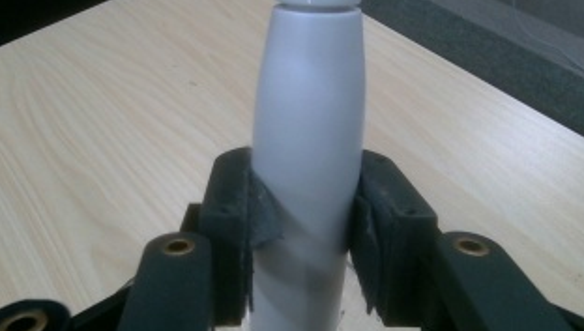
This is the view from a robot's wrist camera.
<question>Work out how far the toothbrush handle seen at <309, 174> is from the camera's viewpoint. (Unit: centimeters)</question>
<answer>Approximately 8.5 cm.</answer>
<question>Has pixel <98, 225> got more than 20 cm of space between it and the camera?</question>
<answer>Yes.</answer>
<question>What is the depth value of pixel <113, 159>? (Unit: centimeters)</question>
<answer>Approximately 32.2 cm.</answer>
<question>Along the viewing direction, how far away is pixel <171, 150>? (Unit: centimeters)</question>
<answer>Approximately 32.9 cm.</answer>
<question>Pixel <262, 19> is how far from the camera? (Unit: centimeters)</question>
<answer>Approximately 43.5 cm.</answer>
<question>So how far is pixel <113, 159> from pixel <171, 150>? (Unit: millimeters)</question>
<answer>Approximately 47 mm.</answer>
